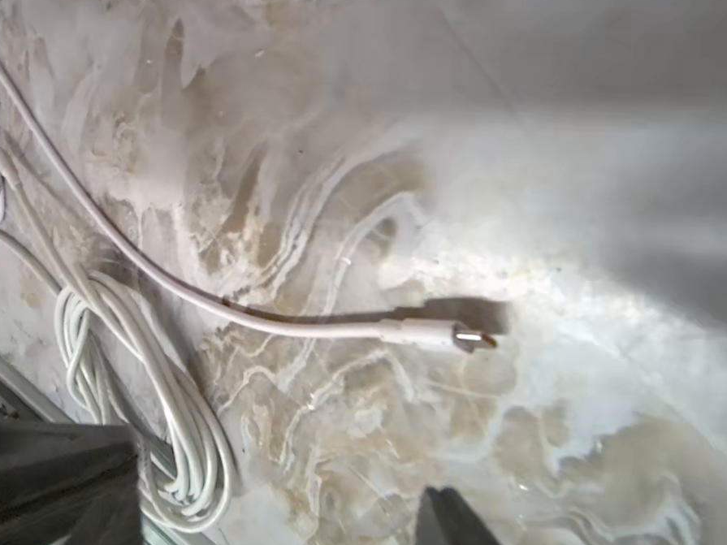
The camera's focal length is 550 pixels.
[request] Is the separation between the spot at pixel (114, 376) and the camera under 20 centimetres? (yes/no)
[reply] No
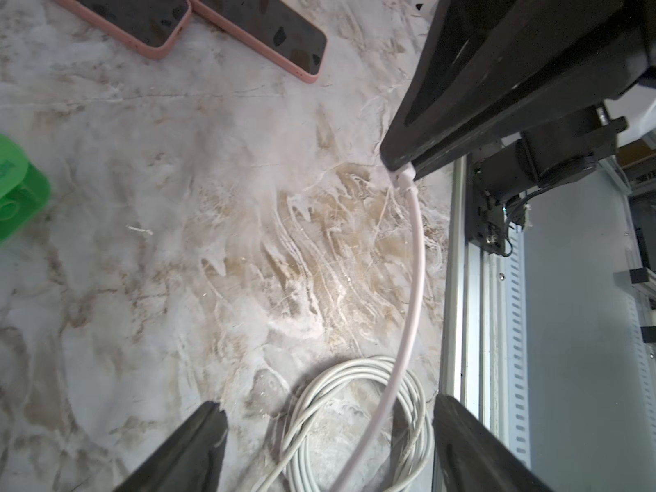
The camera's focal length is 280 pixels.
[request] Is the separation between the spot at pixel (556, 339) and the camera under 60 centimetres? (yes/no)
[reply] Yes
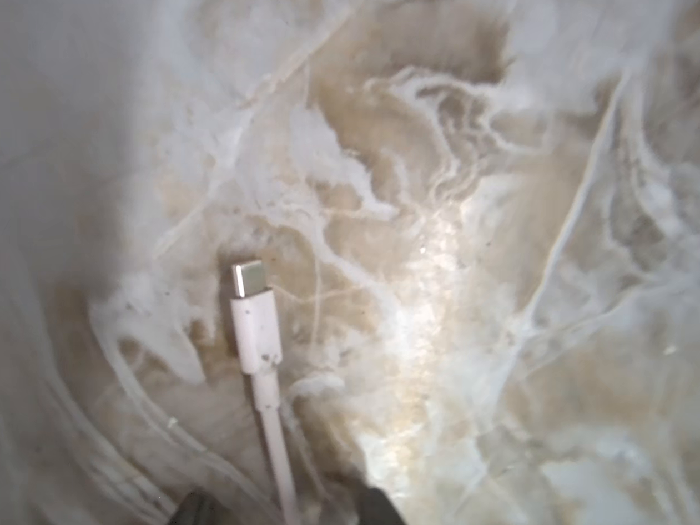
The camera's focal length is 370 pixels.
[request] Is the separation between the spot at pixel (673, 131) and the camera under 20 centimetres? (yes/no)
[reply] Yes
